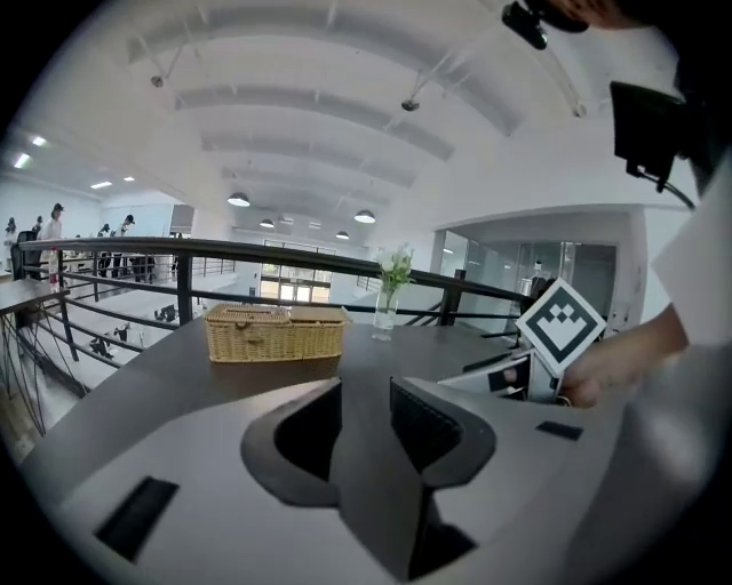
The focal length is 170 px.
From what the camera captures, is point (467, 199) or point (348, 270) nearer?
point (348, 270)

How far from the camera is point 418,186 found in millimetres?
4086

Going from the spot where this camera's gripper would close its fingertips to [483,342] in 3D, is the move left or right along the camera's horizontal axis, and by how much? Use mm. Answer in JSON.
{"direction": "right", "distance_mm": 539}

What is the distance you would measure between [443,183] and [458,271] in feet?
6.603

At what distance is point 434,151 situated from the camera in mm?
2792

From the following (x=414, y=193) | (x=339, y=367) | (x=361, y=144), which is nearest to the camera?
(x=339, y=367)

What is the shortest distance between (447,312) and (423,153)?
3858 mm

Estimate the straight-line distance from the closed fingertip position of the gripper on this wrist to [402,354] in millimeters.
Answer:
400

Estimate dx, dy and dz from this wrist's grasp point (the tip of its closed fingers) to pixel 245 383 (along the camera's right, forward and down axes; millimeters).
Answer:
(-221, 139, 108)

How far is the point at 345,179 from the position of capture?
4.522 meters

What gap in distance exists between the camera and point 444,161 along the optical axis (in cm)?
294.9

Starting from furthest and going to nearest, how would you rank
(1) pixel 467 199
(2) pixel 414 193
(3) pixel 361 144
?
1. (2) pixel 414 193
2. (3) pixel 361 144
3. (1) pixel 467 199

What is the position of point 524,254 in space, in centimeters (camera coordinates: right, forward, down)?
(370.6, 312.3, -90.8)

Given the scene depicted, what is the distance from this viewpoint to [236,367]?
0.925 feet

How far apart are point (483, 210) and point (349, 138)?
10.070ft

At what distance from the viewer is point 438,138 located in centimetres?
253.2

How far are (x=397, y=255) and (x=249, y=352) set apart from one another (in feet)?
1.537

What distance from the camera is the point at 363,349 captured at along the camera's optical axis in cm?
47.9

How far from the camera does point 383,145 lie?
306.5cm

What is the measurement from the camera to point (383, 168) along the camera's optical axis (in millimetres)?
3937

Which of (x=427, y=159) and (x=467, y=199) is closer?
(x=467, y=199)

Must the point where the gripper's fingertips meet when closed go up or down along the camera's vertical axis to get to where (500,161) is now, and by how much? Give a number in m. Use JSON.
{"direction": "up", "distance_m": 2.084}

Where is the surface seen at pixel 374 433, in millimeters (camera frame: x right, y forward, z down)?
(13, 203, 199)

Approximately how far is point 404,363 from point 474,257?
16.058ft

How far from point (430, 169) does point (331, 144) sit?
2.445 meters

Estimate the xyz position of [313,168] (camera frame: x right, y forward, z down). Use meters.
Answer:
(-1.427, 4.055, -3.460)

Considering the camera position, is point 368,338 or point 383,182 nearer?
point 368,338
